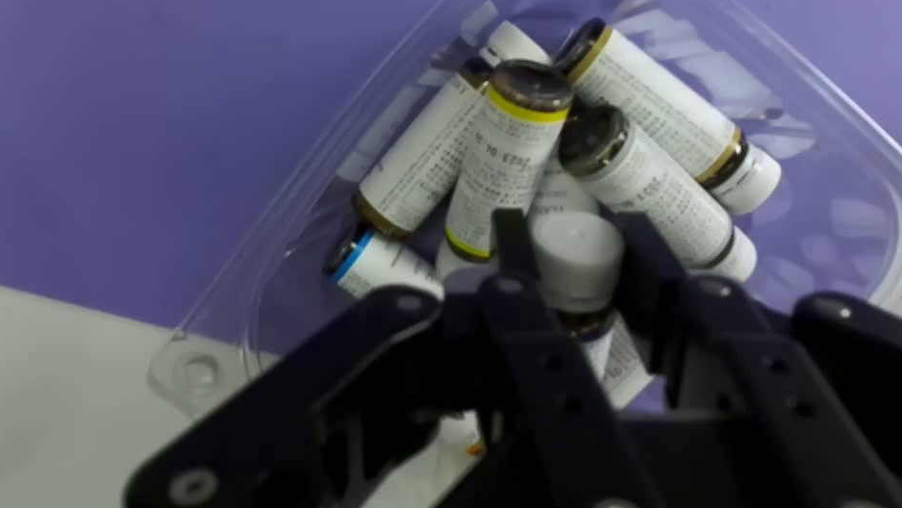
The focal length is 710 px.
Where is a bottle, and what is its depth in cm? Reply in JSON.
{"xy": [616, 77], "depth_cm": 21.3}
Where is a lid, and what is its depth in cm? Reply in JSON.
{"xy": [748, 186], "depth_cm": 22.3}
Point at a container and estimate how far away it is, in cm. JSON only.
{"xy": [842, 229], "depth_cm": 24.6}
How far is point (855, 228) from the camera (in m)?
0.247
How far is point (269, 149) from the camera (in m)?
0.246
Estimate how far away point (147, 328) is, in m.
0.265
